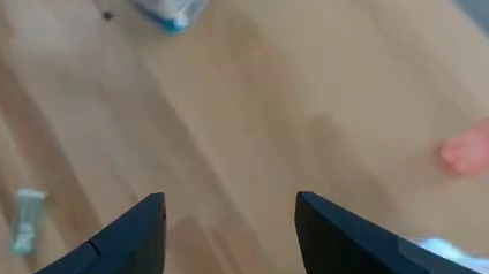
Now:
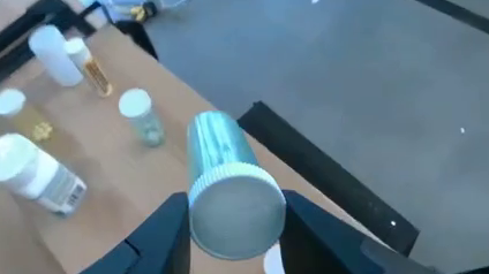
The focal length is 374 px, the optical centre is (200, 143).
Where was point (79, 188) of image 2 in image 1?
out of view
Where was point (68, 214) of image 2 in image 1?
[179, 31]
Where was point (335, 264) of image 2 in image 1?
on the gripper
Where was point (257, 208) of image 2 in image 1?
moved
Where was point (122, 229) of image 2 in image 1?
[249, 63]
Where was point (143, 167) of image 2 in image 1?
out of view
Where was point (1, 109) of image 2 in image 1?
out of view
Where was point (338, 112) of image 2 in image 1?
hidden
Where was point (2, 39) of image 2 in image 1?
out of view
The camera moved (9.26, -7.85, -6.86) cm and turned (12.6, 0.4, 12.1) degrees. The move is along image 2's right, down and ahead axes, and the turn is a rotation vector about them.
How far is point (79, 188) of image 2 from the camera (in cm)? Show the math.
Match in image 1: out of view, so can't triangulate
Depth by eye ≈ 33.2 cm
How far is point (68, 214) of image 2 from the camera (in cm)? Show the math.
Match in image 1: (179, 31)
Lens distortion: small
With the camera's turn undone = (179, 31) rotated by (-12.6, -0.4, -12.1) degrees = (164, 123)
Shift in x = 164 − 68 = 96 px
Pixels from centre = 164 − 200 = -36 px
Depth = (focal length × move right − pixels from centre × move ahead) ÷ shift = (374 × 9.26 − (-36) × (-6.86)) ÷ 96 = (3463.24 − 246.96) ÷ 96 = 3216.28 ÷ 96 = 33.5 cm
